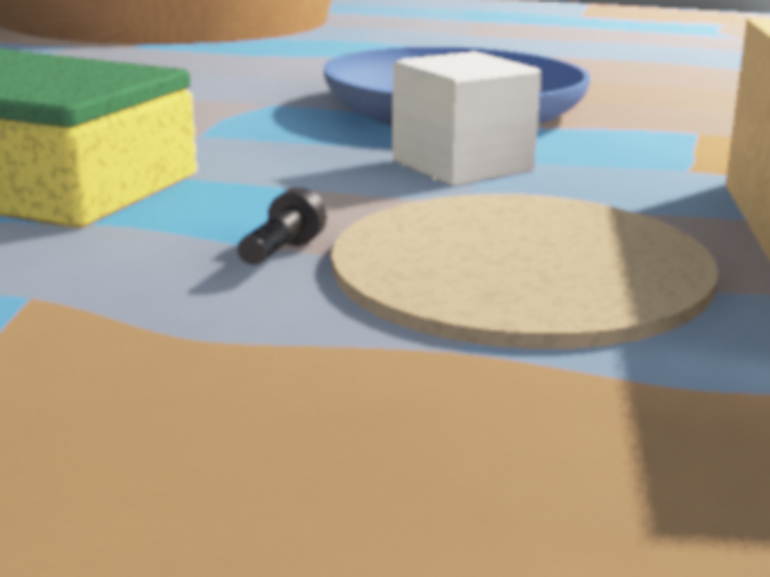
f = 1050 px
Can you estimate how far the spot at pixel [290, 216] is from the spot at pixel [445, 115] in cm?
8.0
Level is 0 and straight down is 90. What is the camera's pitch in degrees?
23
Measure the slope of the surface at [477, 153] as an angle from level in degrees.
90
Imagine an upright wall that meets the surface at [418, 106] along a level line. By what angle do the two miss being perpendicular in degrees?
90
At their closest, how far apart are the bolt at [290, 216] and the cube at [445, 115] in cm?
6.4
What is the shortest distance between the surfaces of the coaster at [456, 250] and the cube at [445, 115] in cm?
2.1
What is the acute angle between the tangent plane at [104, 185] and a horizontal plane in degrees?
90
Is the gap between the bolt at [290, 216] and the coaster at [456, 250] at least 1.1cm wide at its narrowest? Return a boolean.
false
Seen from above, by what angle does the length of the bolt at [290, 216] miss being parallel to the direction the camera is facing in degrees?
19
